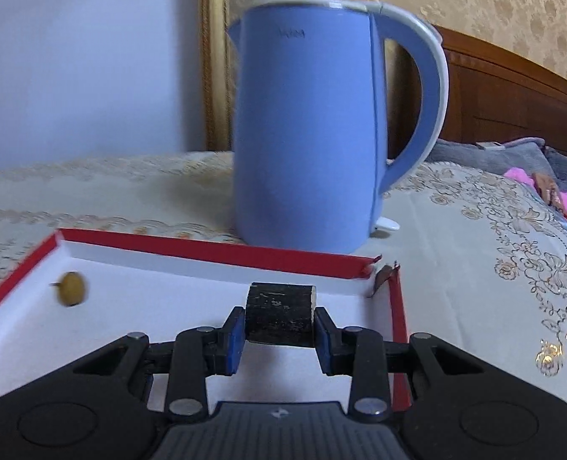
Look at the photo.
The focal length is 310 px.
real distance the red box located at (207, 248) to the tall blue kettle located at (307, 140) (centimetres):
11.9
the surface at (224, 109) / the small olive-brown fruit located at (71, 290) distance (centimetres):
74.7
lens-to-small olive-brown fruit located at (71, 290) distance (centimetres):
21.5
